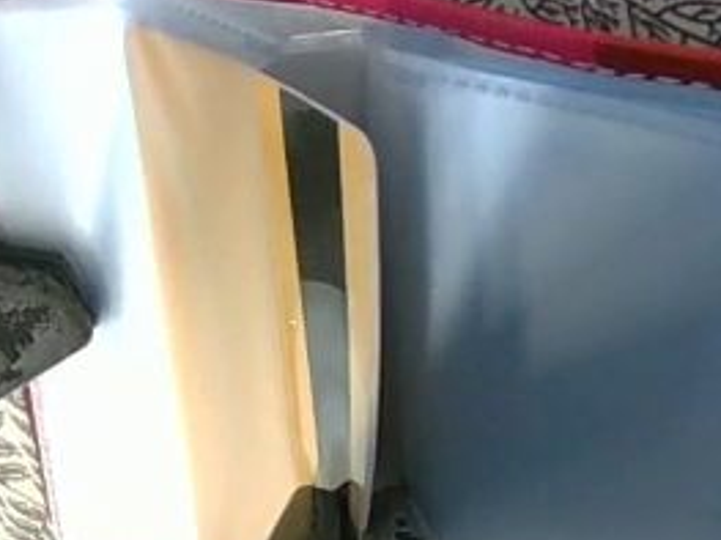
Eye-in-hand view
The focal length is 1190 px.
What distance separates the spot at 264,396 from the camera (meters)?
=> 0.151 meters.
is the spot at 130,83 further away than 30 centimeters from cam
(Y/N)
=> N.
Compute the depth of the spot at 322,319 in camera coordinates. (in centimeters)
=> 13.6 centimeters.
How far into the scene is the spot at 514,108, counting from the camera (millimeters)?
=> 117 millimeters.
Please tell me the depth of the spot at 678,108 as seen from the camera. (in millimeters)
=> 107 millimeters.
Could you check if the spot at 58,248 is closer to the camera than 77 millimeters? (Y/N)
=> N.
